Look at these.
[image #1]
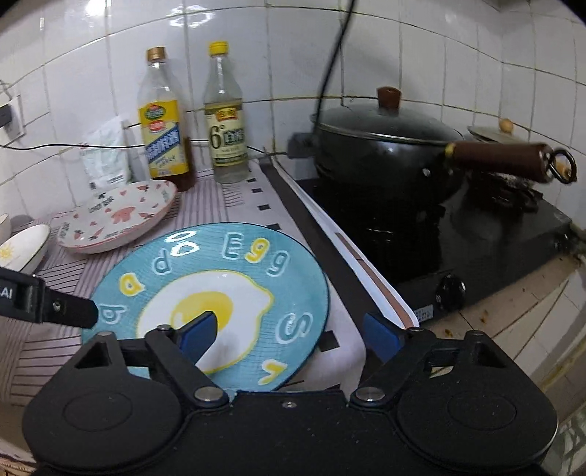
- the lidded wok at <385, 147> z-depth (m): 0.30
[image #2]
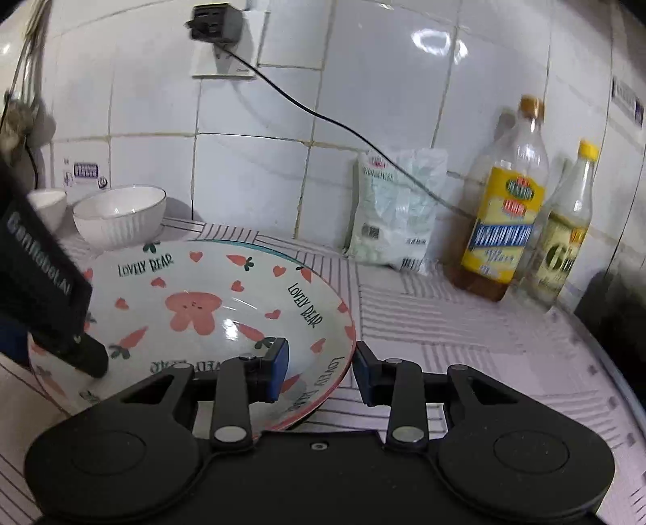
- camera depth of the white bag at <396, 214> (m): 0.32
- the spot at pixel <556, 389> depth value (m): 0.22
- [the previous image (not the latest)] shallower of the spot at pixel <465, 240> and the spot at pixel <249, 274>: spot at pixel <249, 274>
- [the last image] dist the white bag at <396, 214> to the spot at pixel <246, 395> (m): 0.29
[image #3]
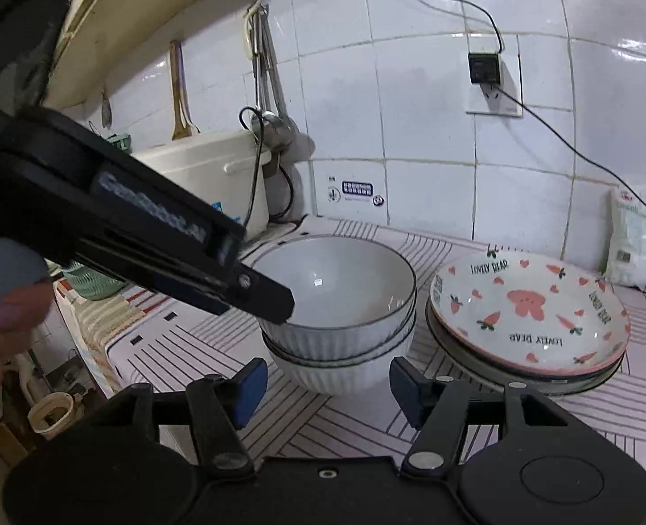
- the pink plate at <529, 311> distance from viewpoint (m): 0.27
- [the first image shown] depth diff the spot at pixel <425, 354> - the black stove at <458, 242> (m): -0.30
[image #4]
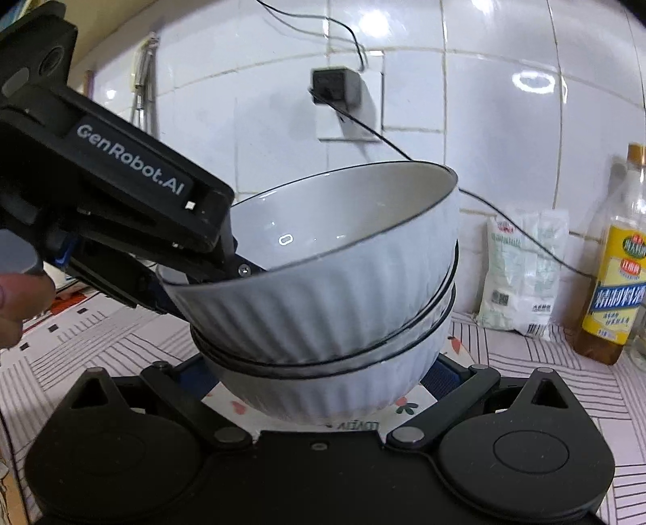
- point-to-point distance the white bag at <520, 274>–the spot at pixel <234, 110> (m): 0.45
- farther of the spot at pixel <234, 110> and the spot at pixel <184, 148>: spot at pixel <184, 148>
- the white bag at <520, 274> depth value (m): 0.28
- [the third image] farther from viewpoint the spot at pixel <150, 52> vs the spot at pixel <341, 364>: spot at pixel <150, 52>
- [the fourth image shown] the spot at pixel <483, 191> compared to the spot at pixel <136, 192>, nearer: spot at pixel <136, 192>
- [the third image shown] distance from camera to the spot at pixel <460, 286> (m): 0.32
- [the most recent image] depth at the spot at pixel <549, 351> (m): 0.27
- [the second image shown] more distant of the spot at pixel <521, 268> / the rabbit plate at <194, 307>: spot at pixel <521, 268>
